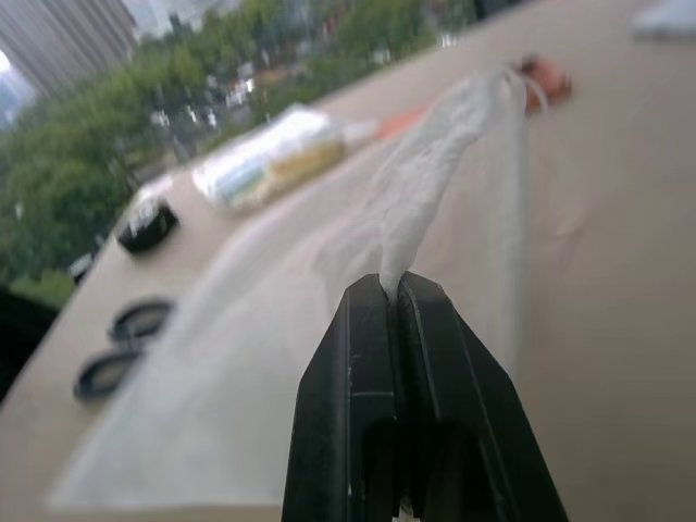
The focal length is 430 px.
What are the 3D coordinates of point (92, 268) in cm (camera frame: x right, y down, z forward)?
(-32.6, 0.8, 54.3)

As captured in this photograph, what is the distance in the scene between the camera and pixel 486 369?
64 mm

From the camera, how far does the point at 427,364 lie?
0.208 ft

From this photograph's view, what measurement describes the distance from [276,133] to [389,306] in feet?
1.587

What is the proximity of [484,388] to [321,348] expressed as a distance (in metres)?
0.026

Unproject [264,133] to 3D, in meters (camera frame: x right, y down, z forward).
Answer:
(-0.108, -0.167, 0.556)

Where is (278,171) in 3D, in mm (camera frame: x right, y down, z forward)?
(-68, -88, 420)

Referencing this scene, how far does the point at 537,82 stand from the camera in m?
0.322

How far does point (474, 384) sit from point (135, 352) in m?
0.285

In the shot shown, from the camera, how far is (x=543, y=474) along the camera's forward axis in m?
0.054

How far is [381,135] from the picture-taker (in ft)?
1.314

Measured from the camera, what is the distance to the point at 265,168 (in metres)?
0.433

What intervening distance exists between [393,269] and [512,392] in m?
0.038

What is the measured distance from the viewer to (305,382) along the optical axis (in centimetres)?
6.5

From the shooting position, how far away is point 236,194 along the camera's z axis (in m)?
0.433

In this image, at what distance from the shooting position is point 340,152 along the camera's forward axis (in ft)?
1.337

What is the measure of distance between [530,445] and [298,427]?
3.1 cm
